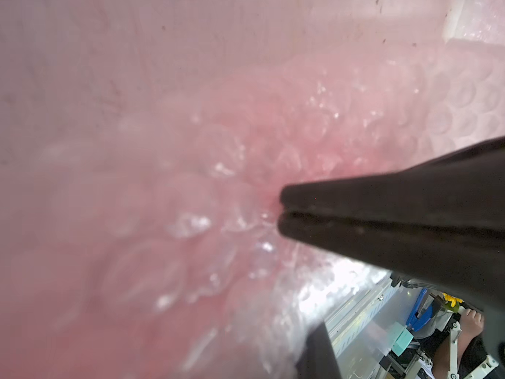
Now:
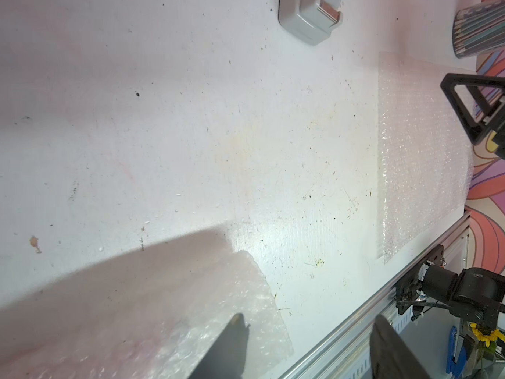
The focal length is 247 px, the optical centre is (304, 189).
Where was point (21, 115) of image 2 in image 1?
out of view
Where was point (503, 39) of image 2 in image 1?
out of view
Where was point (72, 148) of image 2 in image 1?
out of view
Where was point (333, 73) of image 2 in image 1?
out of view
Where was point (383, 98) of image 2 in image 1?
out of view
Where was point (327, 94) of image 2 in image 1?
out of view
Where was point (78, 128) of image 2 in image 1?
out of view
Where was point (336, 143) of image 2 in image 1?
out of view
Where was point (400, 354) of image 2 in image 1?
on the gripper
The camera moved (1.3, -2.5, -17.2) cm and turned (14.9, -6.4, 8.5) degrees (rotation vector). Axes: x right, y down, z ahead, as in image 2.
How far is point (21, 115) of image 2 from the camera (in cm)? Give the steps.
In image 1: out of view, so can't triangulate
Estimated depth ≈ 13.9 cm
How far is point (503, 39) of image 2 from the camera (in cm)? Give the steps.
In image 1: out of view, so can't triangulate
Estimated depth ≈ 43.7 cm
